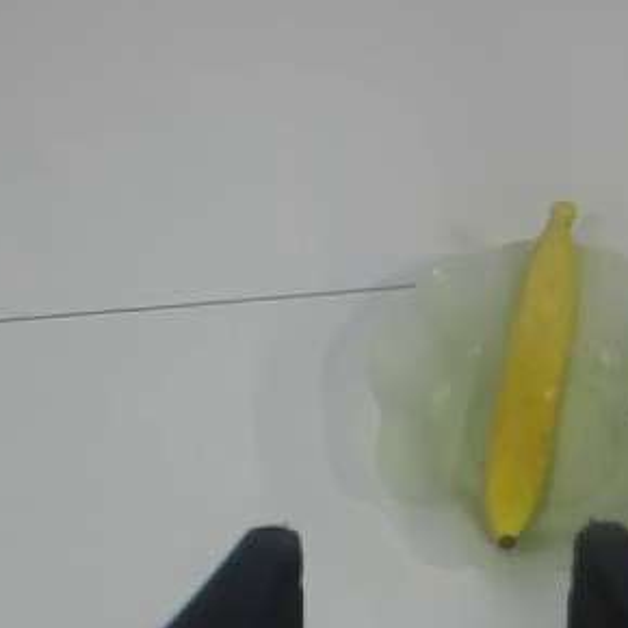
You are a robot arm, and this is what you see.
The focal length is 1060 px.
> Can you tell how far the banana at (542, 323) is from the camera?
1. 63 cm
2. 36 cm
1. 63 cm
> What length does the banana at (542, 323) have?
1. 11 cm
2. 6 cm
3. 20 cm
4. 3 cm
3. 20 cm
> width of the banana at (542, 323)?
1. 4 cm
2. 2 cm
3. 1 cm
1. 4 cm
